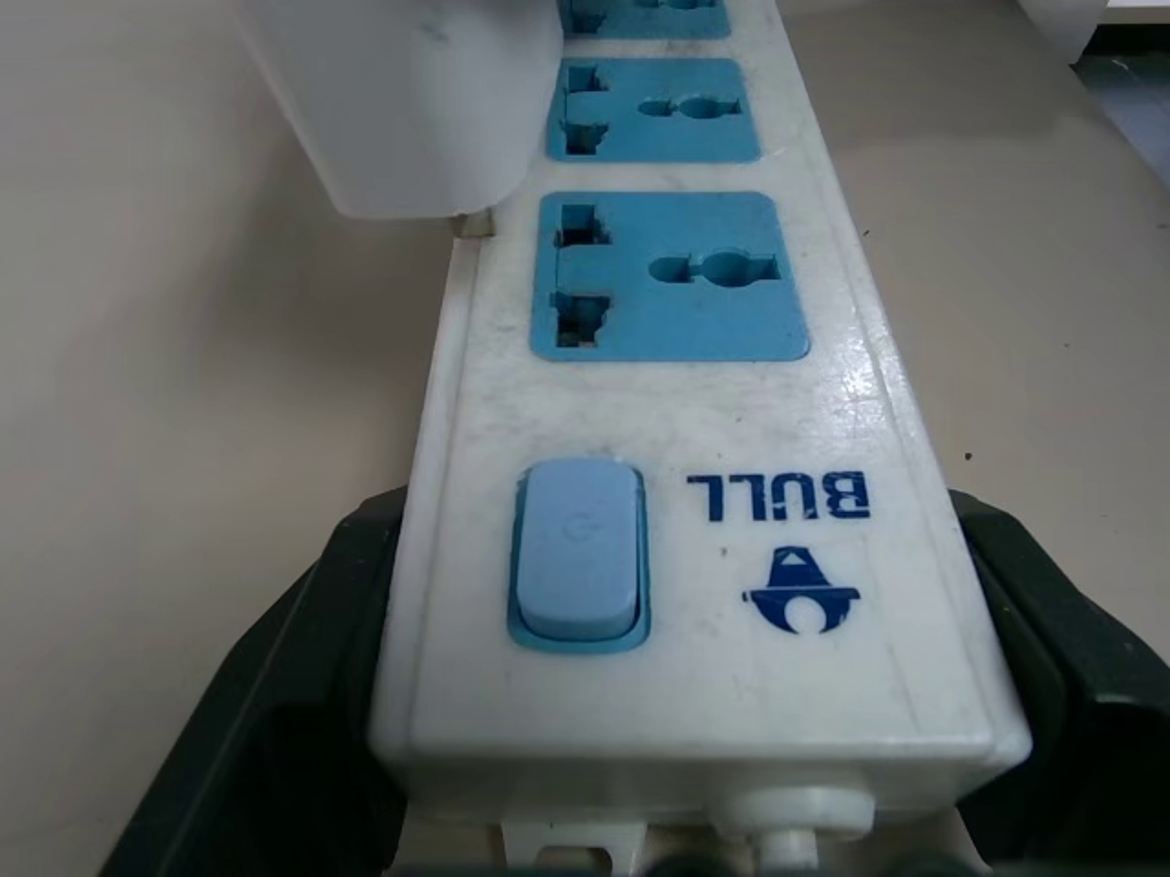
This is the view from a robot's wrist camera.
the blue switch distance from lens (cm):
6
the blue switch measured length (cm):
2
